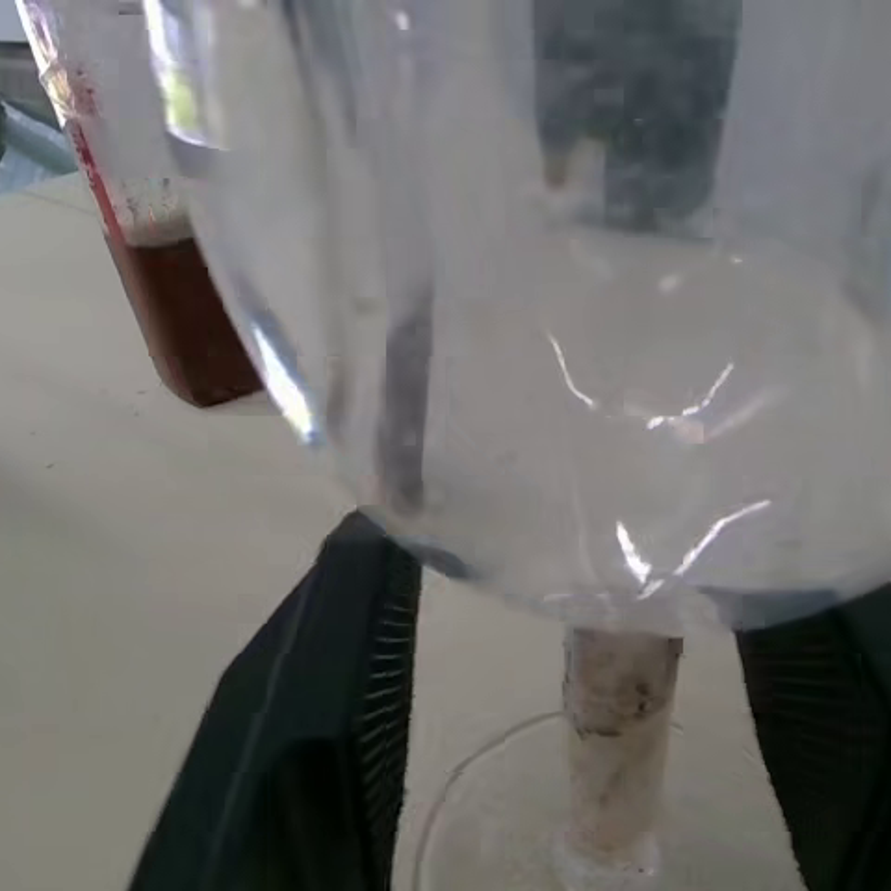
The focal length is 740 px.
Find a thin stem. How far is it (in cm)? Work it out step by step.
Pixel: (620, 739)
Opposite edges: (569, 759), (663, 763)
Size in the image = √((663 - 569)² + (763 - 759)²) = 94 px
Physical size ≈ 1.3 cm
Distance from the camera = focal length · physical size / size in the image = 740 · 1.3 / 94 = 10.2 cm
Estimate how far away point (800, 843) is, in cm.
7.5
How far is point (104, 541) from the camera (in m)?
0.208
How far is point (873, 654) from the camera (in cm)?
6.6
